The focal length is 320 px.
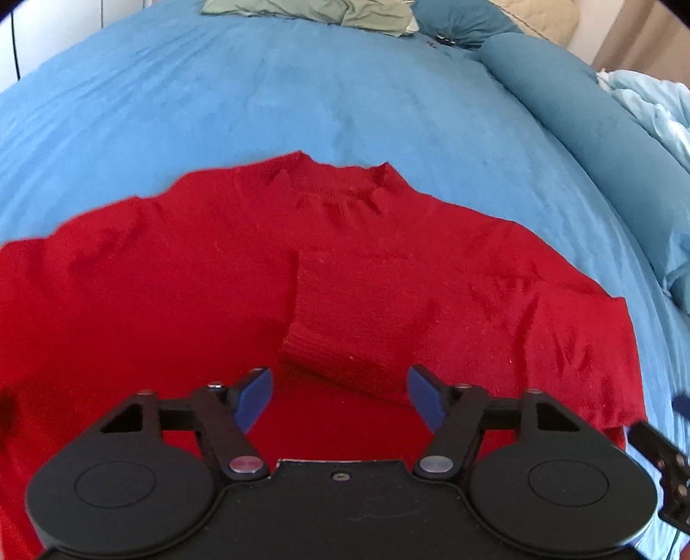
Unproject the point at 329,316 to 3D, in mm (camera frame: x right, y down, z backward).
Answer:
(-8, 11, -172)

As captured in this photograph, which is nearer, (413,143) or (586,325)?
(586,325)

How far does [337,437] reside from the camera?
14.1 cm

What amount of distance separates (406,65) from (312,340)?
616 mm

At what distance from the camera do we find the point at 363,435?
0.473 feet

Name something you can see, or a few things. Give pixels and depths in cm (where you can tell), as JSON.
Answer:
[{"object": "red knit sweater", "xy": [172, 280], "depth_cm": 16.1}, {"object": "green folded garment", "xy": [311, 10]}, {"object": "blue bed cover", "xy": [301, 99], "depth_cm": 32.1}]

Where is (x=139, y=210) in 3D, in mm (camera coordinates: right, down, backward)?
(-141, -59, -182)

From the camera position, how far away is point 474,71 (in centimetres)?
63.0

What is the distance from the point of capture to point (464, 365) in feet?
0.58

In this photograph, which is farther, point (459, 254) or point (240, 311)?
point (459, 254)

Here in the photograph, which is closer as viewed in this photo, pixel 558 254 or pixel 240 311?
pixel 240 311

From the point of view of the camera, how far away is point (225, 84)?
311mm

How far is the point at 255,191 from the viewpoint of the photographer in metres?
0.21

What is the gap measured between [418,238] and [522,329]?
0.10 meters

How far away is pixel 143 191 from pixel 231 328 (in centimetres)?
13.8

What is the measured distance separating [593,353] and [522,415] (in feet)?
0.70

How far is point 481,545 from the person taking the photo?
0.04 m

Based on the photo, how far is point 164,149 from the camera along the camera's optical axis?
0.22 meters
